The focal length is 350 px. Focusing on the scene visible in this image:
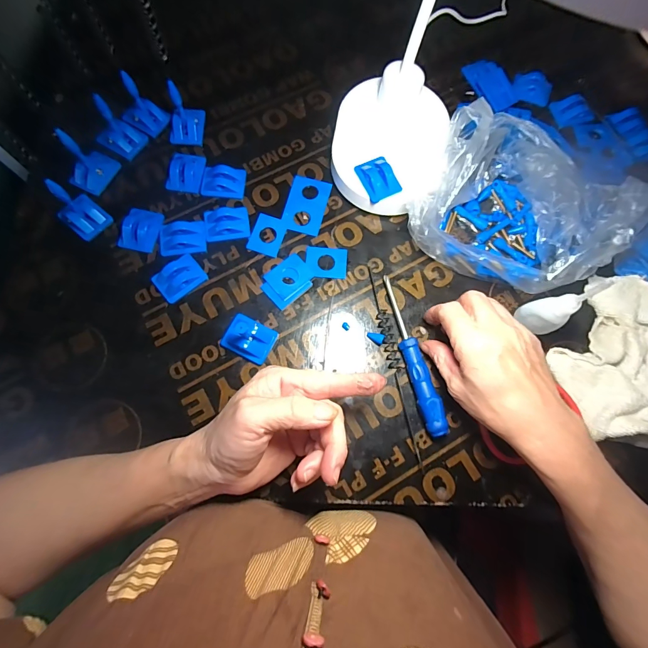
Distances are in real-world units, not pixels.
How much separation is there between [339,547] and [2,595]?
0.764 ft

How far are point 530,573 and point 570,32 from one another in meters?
0.796

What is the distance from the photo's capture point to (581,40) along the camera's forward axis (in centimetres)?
44.5

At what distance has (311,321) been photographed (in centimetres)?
34.1

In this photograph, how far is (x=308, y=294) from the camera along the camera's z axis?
1.143ft

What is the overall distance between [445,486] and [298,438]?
139mm

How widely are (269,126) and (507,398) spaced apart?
367 millimetres

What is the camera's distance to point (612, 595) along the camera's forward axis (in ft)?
0.831

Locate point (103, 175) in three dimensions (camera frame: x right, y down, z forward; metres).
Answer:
(-0.227, -0.154, 0.366)

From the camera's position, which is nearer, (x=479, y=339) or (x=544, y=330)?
(x=479, y=339)

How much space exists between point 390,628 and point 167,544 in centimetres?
14.8

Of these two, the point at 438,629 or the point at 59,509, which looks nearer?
the point at 438,629

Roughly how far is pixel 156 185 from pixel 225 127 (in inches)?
4.00

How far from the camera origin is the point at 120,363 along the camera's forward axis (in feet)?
1.072

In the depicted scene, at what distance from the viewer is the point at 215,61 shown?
1.410 feet

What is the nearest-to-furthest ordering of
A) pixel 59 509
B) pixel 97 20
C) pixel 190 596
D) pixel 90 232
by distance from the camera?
pixel 190 596 < pixel 59 509 < pixel 97 20 < pixel 90 232

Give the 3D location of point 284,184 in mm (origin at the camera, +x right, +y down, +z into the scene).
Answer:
(-42, -149, 379)

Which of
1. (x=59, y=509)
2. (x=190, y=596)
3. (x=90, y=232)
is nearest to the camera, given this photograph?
(x=190, y=596)

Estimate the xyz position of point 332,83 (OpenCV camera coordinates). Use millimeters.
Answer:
(10, -283, 416)

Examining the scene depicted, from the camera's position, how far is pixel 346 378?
26.5 cm

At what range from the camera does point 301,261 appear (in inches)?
14.00

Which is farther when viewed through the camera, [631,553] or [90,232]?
[90,232]

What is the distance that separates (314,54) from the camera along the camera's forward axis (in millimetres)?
431
